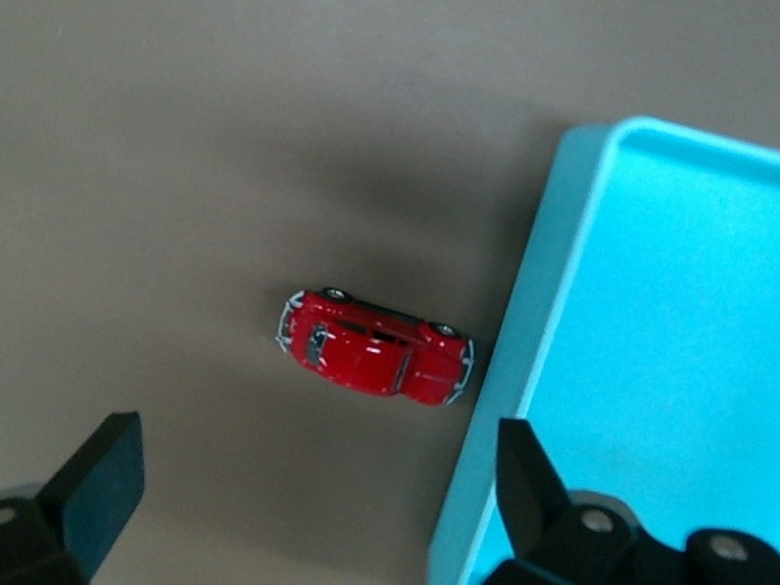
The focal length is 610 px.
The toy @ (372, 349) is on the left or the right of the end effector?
right
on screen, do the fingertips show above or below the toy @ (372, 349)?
below
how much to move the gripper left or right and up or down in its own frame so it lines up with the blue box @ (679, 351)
right 20.2 cm; down 4.7 cm
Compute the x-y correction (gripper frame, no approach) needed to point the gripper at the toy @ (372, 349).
right 1.7 cm; down 3.5 cm
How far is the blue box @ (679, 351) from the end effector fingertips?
28.4 cm
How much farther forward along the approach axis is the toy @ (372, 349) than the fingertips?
16.6 cm
